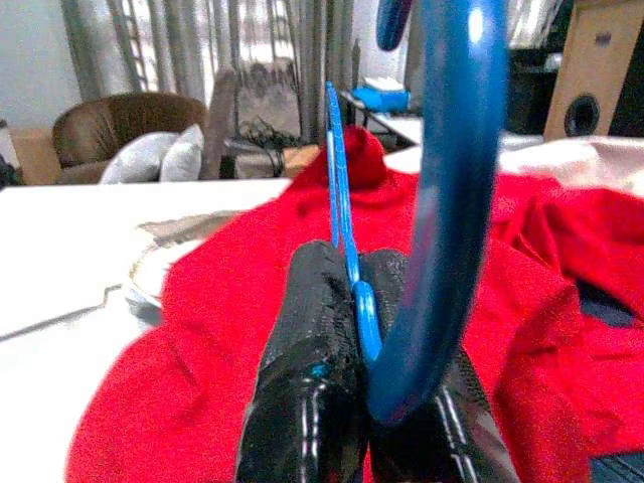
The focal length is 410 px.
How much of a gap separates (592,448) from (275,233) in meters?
0.204

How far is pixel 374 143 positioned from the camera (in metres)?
0.345

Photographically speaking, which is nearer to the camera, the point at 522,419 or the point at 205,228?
the point at 522,419

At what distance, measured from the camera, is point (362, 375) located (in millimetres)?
60

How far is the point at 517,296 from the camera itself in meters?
0.195

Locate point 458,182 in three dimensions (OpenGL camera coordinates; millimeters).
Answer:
(14, 6, -41)

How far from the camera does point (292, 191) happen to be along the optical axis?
346 millimetres

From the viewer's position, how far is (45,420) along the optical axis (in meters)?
0.277

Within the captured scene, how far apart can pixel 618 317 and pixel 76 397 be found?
0.358m

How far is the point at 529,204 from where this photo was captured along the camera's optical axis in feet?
0.859

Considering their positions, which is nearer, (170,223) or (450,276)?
(450,276)

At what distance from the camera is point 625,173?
0.366m

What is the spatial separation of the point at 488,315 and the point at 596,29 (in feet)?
3.182

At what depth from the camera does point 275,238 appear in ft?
0.911

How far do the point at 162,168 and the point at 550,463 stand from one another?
1.391m

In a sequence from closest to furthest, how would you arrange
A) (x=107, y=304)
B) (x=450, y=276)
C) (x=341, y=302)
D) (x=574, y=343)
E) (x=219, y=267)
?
1. (x=450, y=276)
2. (x=341, y=302)
3. (x=574, y=343)
4. (x=219, y=267)
5. (x=107, y=304)

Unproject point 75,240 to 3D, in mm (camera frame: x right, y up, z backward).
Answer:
(-323, 0, -535)

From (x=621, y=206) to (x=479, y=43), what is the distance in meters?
0.260

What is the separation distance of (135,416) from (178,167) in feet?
4.158

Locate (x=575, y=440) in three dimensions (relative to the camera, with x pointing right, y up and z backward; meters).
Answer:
(0.101, -0.079, -0.162)

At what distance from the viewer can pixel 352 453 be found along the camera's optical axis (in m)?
0.057

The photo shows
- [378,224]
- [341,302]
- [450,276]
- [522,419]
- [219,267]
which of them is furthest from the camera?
[378,224]

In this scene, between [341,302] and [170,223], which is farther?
[170,223]
